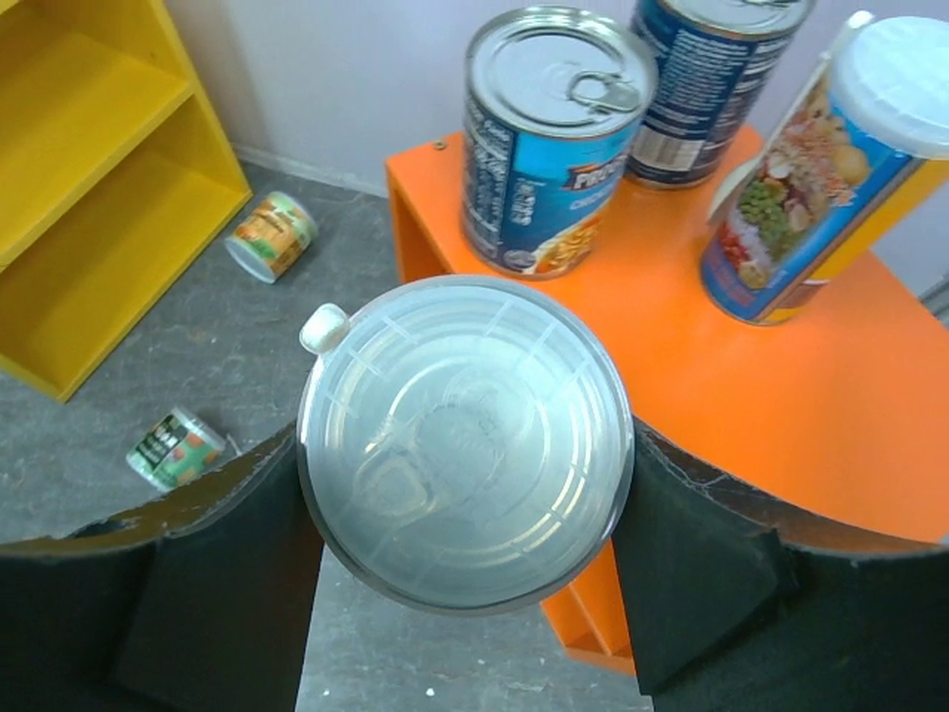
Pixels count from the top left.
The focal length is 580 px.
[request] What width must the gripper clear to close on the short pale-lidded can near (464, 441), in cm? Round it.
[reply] ~7 cm.
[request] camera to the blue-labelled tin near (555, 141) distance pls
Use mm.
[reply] ~240 mm.
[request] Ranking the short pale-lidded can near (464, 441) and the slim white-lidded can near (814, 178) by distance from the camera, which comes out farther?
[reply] The slim white-lidded can.
